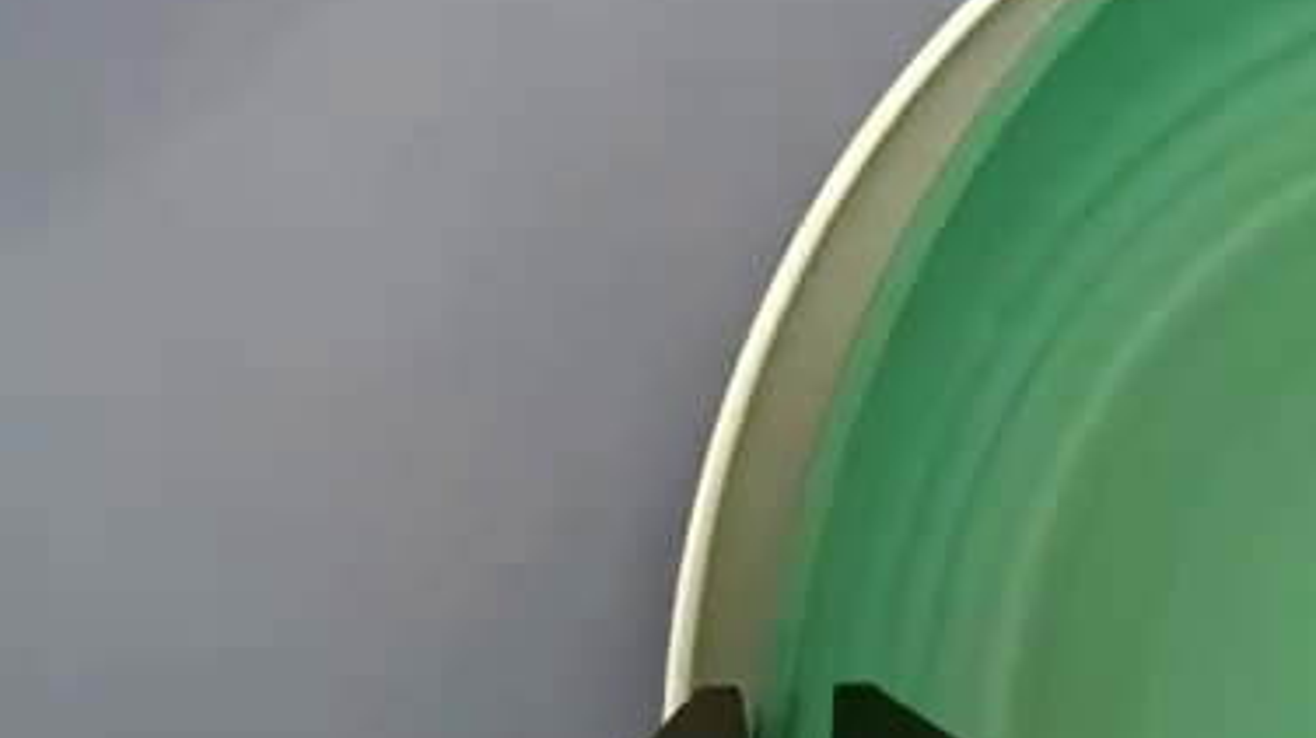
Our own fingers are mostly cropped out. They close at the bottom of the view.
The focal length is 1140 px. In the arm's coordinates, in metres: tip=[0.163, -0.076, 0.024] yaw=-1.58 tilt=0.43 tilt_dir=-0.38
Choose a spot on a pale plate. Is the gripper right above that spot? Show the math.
Pale plate: pixel (736, 557)
Spot straight below the gripper: (704, 694)
Error right in the image ~ -0.001 m
Error up in the image ~ 0.017 m
Image right, in the arm's axes = (cos(yaw), sin(yaw)) = (cos(-1.58), sin(-1.58)) = (-0.009, -1.000)
Image up, in the arm's axes = (-sin(yaw), cos(yaw)) = (1.000, -0.009)
Move = error right * image right + error up * image up = -0.001 * (-0.009, -1.000) + 0.017 * (1.000, -0.009) = (0.017, 0.001) m
Goal = tip + move = (0.163, -0.076) + (0.017, 0.001) = (0.180, -0.075) m
Length of the move = sqrt(0.017**2 + 0.001**2) = 0.017 m
Lined up (within 0.02 m)? 0.017 < 0.02, so yes
